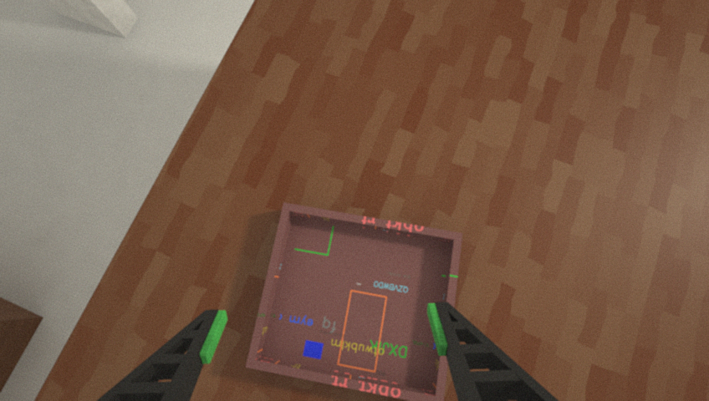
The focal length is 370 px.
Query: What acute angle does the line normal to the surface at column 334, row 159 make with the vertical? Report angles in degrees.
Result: 0
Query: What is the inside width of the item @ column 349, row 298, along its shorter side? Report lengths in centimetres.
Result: 12
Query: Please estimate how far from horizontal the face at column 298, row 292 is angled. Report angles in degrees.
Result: 0
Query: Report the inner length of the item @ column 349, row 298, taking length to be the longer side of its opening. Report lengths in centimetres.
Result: 14
